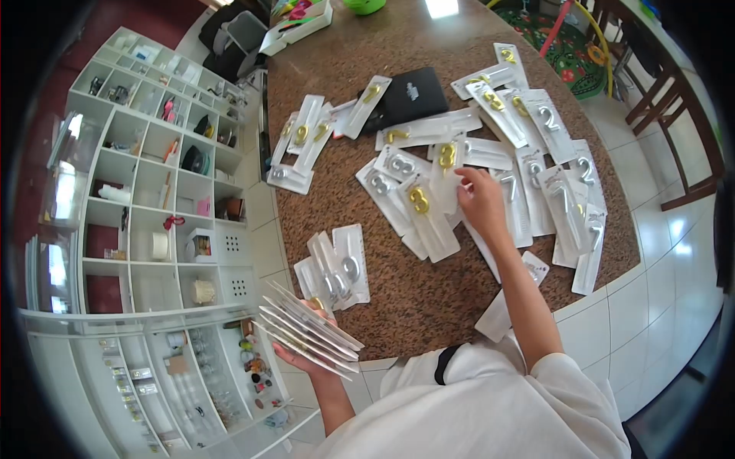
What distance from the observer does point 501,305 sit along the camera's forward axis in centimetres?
34.2

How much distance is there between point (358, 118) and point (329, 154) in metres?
0.11

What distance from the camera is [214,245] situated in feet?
4.85

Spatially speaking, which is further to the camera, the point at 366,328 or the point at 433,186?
the point at 366,328

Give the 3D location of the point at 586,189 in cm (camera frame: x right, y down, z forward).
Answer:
(39.8, -8.2, 30.1)

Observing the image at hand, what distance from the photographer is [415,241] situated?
16.65 inches

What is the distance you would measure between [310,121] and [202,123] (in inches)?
87.28

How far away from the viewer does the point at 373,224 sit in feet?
1.52

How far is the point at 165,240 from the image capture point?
3.880 feet

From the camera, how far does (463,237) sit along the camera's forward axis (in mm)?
396

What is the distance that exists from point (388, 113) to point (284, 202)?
0.33 metres

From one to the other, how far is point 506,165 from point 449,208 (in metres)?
0.14

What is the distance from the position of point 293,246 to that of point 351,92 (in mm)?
411

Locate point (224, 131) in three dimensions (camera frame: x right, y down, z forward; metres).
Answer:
(-1.554, -1.063, 1.935)

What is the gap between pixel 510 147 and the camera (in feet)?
1.19

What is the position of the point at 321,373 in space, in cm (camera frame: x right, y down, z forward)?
(-8.0, 21.7, 31.3)

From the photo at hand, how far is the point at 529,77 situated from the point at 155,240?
85.93 inches

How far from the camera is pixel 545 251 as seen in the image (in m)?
0.33

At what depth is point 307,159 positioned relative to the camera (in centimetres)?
54.5

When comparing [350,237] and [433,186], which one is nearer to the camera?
[433,186]
